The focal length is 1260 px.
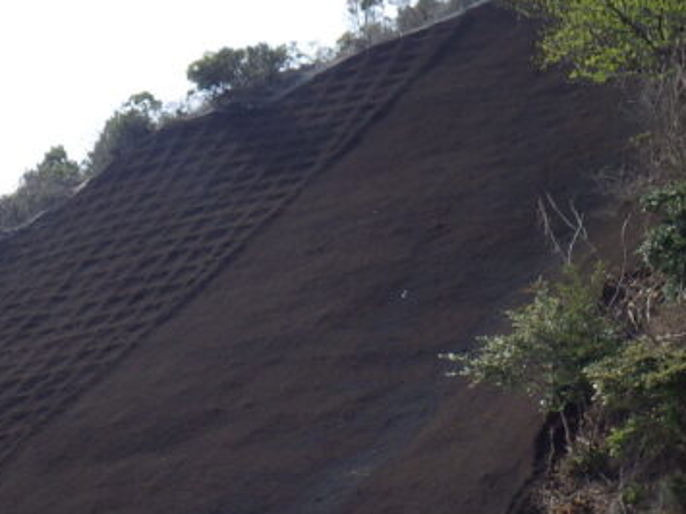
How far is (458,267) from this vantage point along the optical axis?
32185 millimetres

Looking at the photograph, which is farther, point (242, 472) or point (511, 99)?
point (511, 99)

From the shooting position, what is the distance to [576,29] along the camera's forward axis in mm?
30366

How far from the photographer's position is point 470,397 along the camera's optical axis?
26.8 meters

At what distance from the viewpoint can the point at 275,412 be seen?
30227 millimetres

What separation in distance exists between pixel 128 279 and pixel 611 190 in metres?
16.5

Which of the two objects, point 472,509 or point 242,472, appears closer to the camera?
point 472,509

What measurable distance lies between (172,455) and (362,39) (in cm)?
2430

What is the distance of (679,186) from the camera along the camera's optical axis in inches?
885

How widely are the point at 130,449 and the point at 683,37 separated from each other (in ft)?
53.9

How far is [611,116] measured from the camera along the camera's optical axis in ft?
116

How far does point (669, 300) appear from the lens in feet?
72.1

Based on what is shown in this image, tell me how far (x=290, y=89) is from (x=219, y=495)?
889 inches

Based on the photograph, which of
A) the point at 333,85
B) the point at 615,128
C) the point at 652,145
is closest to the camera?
the point at 652,145

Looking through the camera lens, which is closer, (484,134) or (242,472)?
(242,472)

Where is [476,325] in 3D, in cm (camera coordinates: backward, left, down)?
(-2976, -311, 161)

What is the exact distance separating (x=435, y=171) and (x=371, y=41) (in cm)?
1382

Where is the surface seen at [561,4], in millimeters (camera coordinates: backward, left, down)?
(-32158, -5496, -6375)

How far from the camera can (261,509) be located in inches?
1065

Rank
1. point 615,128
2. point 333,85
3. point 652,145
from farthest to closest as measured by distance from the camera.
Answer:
point 333,85 → point 615,128 → point 652,145

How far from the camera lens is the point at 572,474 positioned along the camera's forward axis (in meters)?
22.1

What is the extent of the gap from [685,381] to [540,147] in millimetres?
17844

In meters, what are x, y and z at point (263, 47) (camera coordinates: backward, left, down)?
(-50.08, 3.18, -8.39)
